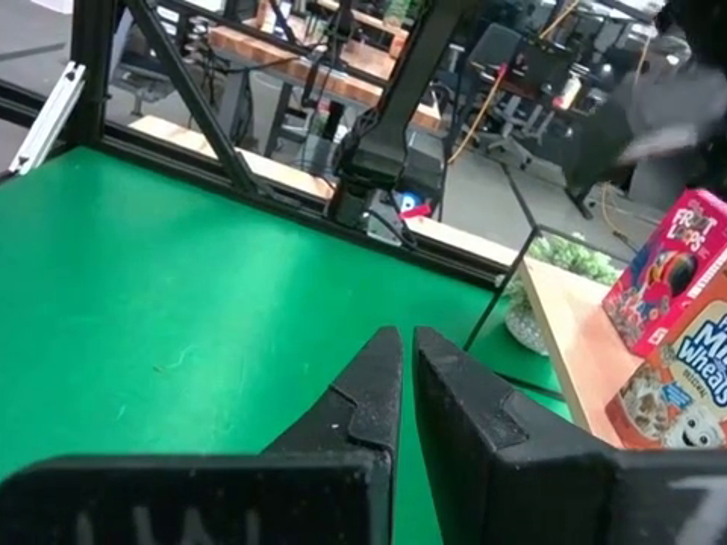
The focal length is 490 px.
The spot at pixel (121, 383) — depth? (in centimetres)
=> 37.4 centimetres
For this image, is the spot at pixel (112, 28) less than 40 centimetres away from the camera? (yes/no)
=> no
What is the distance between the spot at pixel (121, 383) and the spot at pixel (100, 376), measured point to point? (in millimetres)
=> 17 millimetres
